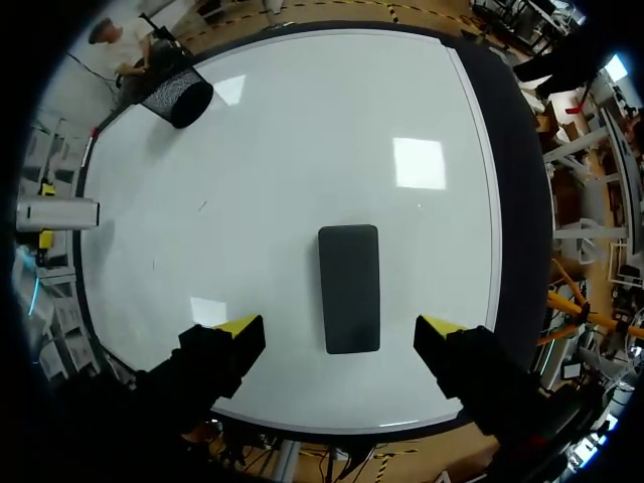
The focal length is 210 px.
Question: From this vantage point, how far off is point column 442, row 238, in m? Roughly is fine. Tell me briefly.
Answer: From the lens, point column 442, row 238 is about 0.20 metres away.

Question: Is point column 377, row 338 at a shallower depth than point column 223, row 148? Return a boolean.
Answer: true

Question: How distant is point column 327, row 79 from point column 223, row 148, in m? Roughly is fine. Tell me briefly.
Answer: Going straight from point column 223, row 148 to point column 327, row 79 covers 0.15 metres.

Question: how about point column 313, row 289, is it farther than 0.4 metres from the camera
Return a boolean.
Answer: false

